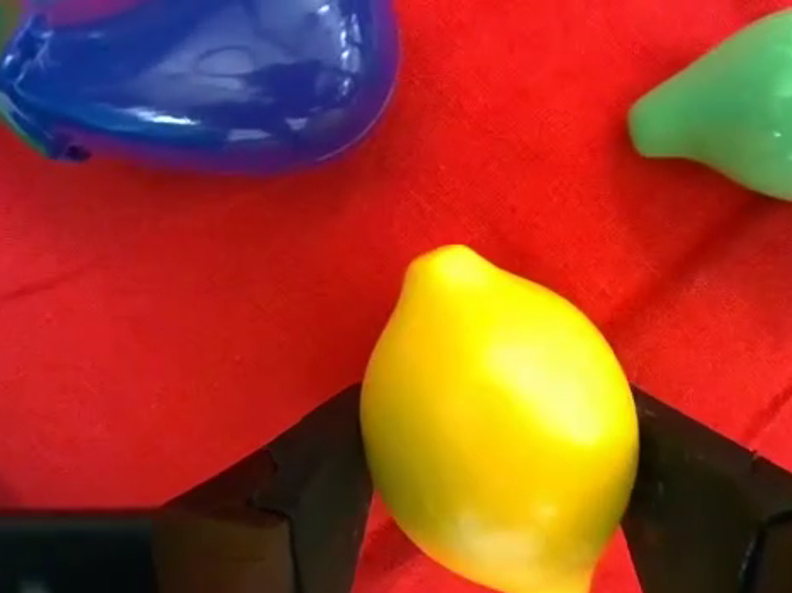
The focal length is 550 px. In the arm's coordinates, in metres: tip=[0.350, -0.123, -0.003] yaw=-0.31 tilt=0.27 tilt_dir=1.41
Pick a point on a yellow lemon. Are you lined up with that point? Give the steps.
Yellow lemon: pixel (498, 432)
Where the gripper would land: (493, 408)
Offset right in the picture: about -0.001 m
Offset up in the picture: about 0.006 m, ignoring height (the point only appears below the landing spot because of the viewpoint)
Picture right, in the arm's axes = (cos(yaw), sin(yaw)) = (cos(-0.31), sin(-0.31)) = (0.952, -0.305)
Picture up, in the arm's axes = (-sin(yaw), cos(yaw)) = (0.305, 0.952)
Move = offset right * picture right + offset up * picture up = -0.001 * (0.952, -0.305) + 0.006 * (0.305, 0.952) = (0.001, 0.006) m
Goal = tip + move = (0.350, -0.123) + (0.001, 0.006) = (0.351, -0.117) m
Distance to move = sqrt(0.001^2 + 0.006^2) = 0.006 m
Lined up (within 0.02 m)? 0.006 < 0.02, so yes
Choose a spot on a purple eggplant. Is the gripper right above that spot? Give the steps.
Purple eggplant: pixel (192, 77)
Where the gripper would land: (493, 408)
Offset right in the picture: about -0.044 m
Offset up in the picture: about 0.055 m
Picture right, in the arm's axes = (cos(yaw), sin(yaw)) = (cos(-0.31), sin(-0.31)) = (0.952, -0.305)
Picture up, in the arm's axes = (-sin(yaw), cos(yaw)) = (0.305, 0.952)
Move = offset right * picture right + offset up * picture up = -0.044 * (0.952, -0.305) + 0.055 * (0.305, 0.952) = (-0.025, 0.066) m
Goal = tip + move = (0.350, -0.123) + (-0.025, 0.066) = (0.325, -0.057) m
Distance to move = sqrt((-0.025)^2 + 0.066^2) = 0.071 m
Lined up (within 0.02 m)? 0.071 >= 0.02, so no
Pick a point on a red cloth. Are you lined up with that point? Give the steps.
Red cloth: pixel (148, 323)
Where the gripper would land: (493, 408)
Offset right in the picture: about -0.067 m
Offset up in the picture: about 0.018 m
Picture right, in the arm's axes = (cos(yaw), sin(yaw)) = (cos(-0.31), sin(-0.31)) = (0.952, -0.305)
Picture up, in the arm's axes = (-sin(yaw), cos(yaw)) = (0.305, 0.952)
Move = offset right * picture right + offset up * picture up = -0.067 * (0.952, -0.305) + 0.018 * (0.305, 0.952) = (-0.058, 0.038) m
Goal = tip + move = (0.350, -0.123) + (-0.058, 0.038) = (0.292, -0.085) m
Distance to move = sqrt((-0.058)^2 + 0.038^2) = 0.069 m
Lined up (within 0.02 m)? 0.069 >= 0.02, so no
